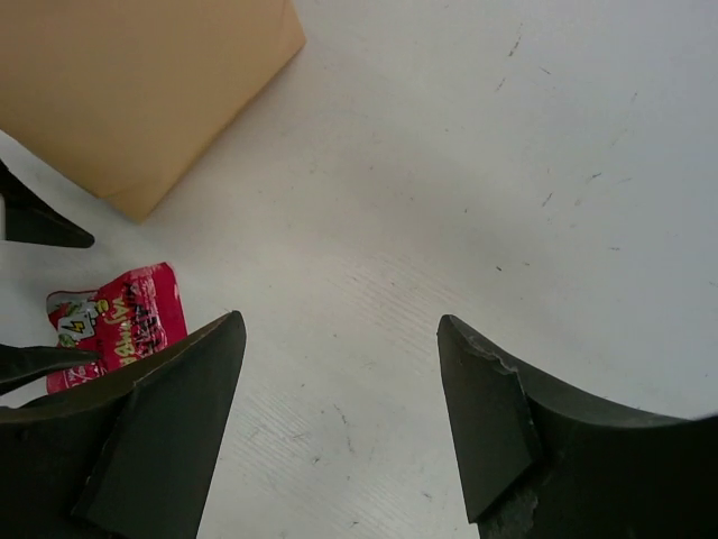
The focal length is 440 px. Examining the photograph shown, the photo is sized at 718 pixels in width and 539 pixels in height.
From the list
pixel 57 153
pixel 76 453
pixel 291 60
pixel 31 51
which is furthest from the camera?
pixel 291 60

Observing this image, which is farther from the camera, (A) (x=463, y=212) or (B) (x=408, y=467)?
(A) (x=463, y=212)

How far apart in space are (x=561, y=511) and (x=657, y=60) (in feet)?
1.396

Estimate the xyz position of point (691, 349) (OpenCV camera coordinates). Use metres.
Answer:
(0.248, 0.055, 0.324)

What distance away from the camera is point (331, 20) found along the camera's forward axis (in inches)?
14.74

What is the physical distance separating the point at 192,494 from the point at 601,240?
0.337 m

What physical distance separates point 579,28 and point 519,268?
21.5 cm

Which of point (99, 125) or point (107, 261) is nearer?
point (99, 125)

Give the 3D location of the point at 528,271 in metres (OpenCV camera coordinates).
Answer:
(0.130, -0.004, 0.336)

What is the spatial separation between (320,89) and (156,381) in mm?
329

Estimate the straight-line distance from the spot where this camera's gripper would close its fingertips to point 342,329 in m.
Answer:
0.185

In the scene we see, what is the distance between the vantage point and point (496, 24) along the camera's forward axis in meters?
0.370

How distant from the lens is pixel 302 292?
1.110 ft

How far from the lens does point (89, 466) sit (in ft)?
0.214

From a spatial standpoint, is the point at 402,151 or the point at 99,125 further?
the point at 402,151

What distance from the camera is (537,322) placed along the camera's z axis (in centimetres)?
33.0

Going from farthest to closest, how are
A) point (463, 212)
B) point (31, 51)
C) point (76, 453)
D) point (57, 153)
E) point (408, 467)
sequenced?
1. point (463, 212)
2. point (408, 467)
3. point (57, 153)
4. point (31, 51)
5. point (76, 453)

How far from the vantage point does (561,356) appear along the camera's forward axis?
32.6cm

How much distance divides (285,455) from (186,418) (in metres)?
0.239

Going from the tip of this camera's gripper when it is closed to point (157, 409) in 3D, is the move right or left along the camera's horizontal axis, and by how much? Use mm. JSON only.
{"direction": "left", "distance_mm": 34}

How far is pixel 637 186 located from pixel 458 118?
15.2cm

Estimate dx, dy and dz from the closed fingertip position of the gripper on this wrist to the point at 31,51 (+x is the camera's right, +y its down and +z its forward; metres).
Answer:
(-0.135, -0.114, 0.039)

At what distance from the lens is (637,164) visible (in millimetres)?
348

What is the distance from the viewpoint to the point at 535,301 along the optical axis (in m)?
0.333

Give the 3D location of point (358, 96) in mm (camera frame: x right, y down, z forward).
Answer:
(-1, -149, 363)

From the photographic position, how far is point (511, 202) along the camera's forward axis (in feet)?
1.134

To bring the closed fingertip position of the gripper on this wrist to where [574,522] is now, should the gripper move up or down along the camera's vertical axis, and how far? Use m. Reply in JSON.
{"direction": "down", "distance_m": 0.019}
